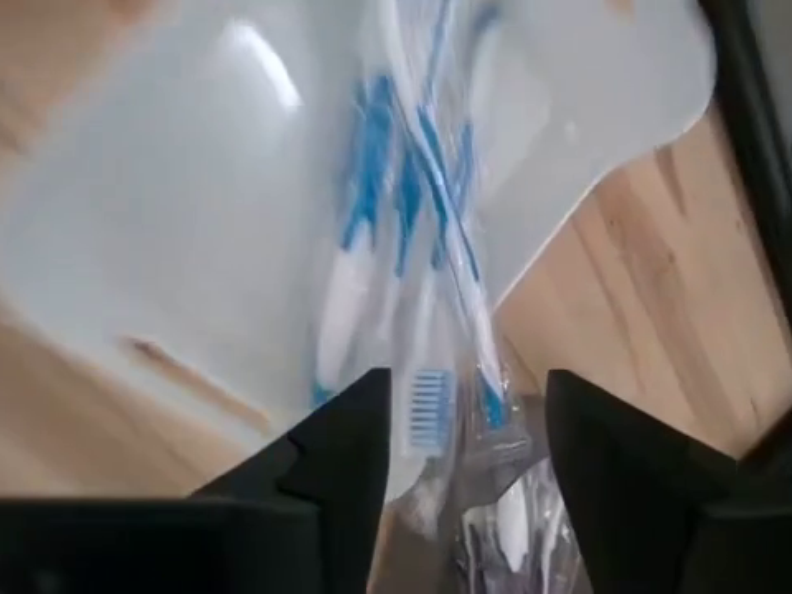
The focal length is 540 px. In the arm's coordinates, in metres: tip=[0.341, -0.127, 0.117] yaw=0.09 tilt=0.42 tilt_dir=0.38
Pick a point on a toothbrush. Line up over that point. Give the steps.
Toothbrush: pixel (355, 256)
Going straight down, the gripper lands at: (353, 298)
Offset right in the image ≈ 0.001 m
Offset up in the image ≈ 0.014 m
Image right, in the arm's axes = (cos(yaw), sin(yaw)) = (cos(0.09), sin(0.09)) = (0.996, 0.090)
Image up, in the arm's axes = (-sin(yaw), cos(yaw)) = (-0.090, 0.996)
Move = offset right * image right + offset up * image up = 0.001 * (0.996, 0.090) + 0.014 * (-0.090, 0.996) = (0.000, 0.014) m
Target = tip + move = (0.341, -0.127) + (0.000, 0.014) = (0.341, -0.113) m
Distance to move = sqrt(0.000^2 + 0.014^2) = 0.014 m
Lined up already (within 0.02 m)? 0.014 < 0.02, so yes
